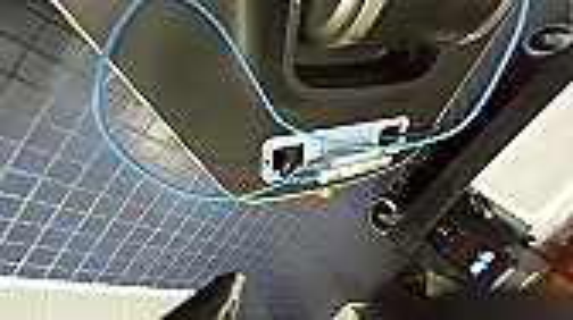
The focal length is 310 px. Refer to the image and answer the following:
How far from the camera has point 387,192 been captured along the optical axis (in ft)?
3.802

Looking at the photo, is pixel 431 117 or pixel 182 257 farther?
pixel 182 257

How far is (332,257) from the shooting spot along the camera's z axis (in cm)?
123.5

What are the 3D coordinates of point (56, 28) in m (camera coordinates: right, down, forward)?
(-0.329, -0.203, 0.443)

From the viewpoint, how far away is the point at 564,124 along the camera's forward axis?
88.7cm

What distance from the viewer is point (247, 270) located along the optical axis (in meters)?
1.002

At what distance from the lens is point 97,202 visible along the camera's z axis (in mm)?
615

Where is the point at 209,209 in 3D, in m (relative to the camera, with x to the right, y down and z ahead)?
(-0.182, 0.106, 0.775)

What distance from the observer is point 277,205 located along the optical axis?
0.897 meters

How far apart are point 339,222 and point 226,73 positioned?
933 mm

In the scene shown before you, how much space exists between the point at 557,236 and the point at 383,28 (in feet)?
3.992

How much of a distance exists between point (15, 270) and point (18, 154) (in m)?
0.268

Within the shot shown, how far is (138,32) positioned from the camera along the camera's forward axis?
22.1 cm

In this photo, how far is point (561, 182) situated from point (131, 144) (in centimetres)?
110.0

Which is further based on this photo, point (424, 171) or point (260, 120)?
point (424, 171)

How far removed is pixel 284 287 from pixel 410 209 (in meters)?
0.558

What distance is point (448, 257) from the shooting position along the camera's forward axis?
94.9 centimetres

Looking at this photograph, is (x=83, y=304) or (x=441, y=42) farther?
(x=83, y=304)

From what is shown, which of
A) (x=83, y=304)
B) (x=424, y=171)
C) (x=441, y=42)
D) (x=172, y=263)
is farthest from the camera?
(x=424, y=171)

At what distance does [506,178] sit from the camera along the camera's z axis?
916 millimetres

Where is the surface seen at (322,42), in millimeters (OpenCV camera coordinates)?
(32, -98, 239)

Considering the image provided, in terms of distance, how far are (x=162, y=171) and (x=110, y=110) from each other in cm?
16.5

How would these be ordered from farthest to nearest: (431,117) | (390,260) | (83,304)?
(390,260), (83,304), (431,117)
